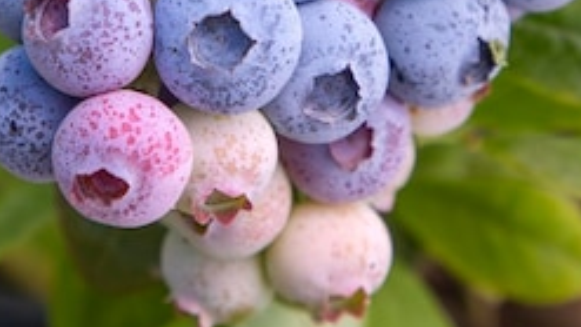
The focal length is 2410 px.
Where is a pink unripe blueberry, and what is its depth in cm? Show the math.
Location: (123, 158)
Edge pixels: (55, 137), (189, 179)
Apparent span = sqrt((189 - 55)^2 + (179 - 137)^2) = 140 px
Physical span ≈ 1.4 cm
Distance from the camera = focal length * physical span / apparent span = 2410 * 1.4 / 140 = 24.1 cm
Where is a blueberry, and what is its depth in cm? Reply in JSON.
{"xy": [226, 36], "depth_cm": 23.6}
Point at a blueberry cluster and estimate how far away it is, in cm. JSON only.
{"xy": [276, 17], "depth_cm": 23.9}
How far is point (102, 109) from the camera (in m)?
0.238
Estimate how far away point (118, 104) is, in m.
0.238
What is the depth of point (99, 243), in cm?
28.7
